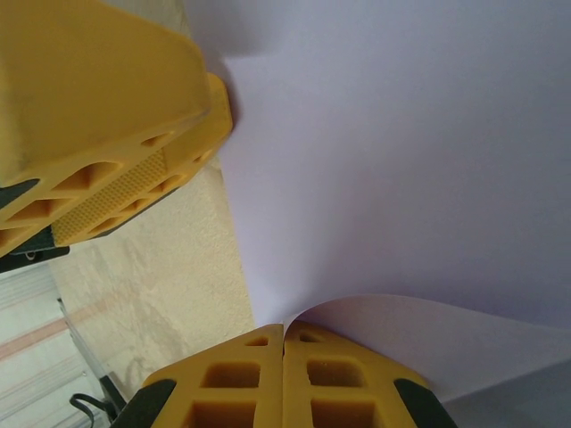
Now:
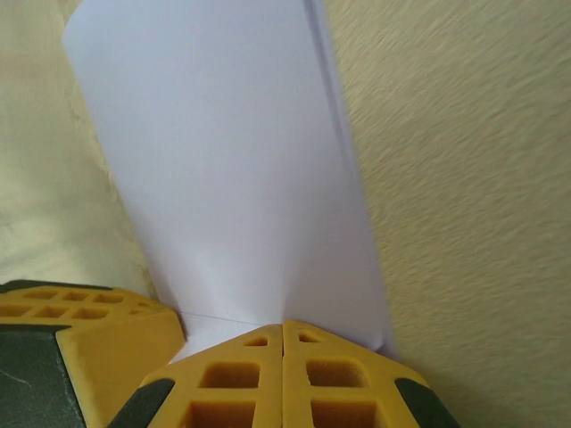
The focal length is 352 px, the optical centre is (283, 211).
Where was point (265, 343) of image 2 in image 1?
on the gripper
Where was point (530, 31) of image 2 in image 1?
out of view
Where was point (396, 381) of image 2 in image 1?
on the gripper
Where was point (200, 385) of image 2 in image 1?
on the gripper
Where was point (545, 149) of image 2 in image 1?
out of view
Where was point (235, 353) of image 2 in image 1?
on the gripper
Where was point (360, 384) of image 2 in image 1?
on the gripper
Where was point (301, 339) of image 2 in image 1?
on the gripper
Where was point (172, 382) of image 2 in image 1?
on the gripper
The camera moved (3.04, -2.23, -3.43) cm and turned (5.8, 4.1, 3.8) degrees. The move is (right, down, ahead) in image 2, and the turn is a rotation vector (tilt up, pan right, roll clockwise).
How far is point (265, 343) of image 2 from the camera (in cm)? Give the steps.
In image 1: it moves with the camera, so can't triangulate
Estimated depth ≈ 8.1 cm
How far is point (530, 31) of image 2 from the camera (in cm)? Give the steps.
In image 1: out of view, so can't triangulate
Estimated depth ≈ 4.4 cm
